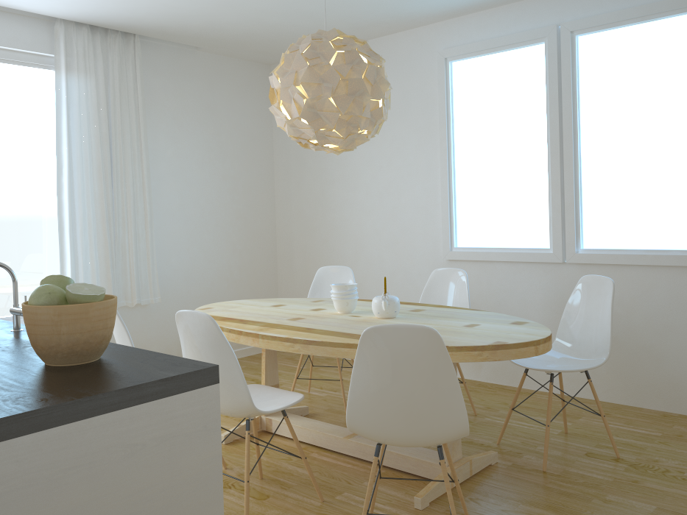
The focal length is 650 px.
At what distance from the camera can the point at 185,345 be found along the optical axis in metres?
2.73

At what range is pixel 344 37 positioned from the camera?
10.4 feet

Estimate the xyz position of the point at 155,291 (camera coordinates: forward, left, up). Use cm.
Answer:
(514, 148, -27)

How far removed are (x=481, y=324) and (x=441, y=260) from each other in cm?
193

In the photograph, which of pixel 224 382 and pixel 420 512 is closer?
pixel 224 382

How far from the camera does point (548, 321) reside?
14.8 ft

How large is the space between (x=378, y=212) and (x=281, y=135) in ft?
4.45

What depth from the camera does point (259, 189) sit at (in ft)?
19.8

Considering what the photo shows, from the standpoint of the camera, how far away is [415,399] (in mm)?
2228

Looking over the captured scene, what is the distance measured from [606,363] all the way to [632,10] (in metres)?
2.22

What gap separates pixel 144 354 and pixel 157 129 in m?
3.99

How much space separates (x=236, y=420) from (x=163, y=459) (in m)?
2.87

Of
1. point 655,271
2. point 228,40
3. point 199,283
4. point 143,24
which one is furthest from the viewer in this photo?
point 199,283

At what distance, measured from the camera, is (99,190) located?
4.74 m

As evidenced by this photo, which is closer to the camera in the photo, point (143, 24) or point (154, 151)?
point (143, 24)

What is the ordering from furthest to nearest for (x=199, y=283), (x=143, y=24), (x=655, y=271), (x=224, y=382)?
(x=199, y=283) → (x=143, y=24) → (x=655, y=271) → (x=224, y=382)

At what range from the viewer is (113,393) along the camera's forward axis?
1240 mm

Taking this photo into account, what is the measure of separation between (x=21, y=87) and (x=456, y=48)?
3110 mm

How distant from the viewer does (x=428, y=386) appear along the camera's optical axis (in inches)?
87.1

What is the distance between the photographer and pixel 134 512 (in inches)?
50.5

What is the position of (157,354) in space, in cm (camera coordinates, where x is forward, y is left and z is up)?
(156, 44, -23)

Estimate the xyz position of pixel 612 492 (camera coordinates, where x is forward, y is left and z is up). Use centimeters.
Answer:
(295, -119, -104)

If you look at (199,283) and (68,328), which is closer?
(68,328)
